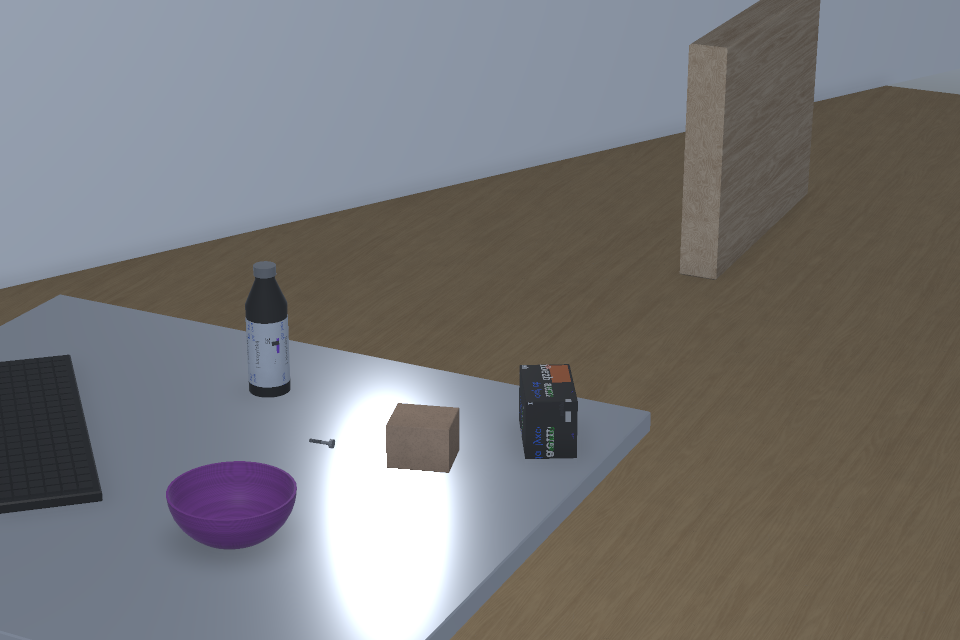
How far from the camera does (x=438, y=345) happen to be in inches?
180.08

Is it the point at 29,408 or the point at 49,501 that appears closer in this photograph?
the point at 49,501

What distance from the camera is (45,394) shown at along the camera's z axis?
8.540 ft

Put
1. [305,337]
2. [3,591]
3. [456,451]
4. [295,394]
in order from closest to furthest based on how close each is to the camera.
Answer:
1. [3,591]
2. [456,451]
3. [295,394]
4. [305,337]

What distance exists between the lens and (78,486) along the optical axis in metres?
2.362

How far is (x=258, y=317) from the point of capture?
8.505ft

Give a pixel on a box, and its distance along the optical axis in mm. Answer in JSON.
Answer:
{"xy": [422, 437], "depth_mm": 2415}

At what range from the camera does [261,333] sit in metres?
2.600

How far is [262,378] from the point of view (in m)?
2.625

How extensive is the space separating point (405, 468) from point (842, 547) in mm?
1481

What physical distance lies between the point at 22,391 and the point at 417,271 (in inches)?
96.92

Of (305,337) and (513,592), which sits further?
(305,337)

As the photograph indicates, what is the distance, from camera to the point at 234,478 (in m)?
2.325

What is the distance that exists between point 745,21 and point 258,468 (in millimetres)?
2976

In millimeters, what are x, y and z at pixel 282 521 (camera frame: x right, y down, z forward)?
(-224, 228, 2232)

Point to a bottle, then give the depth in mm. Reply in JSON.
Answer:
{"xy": [267, 334], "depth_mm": 2600}

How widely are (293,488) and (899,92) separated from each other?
471.1 centimetres

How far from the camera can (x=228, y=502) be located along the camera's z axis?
2319 millimetres

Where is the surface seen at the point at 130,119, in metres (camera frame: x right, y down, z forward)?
(-0.884, -0.507, 4.982)
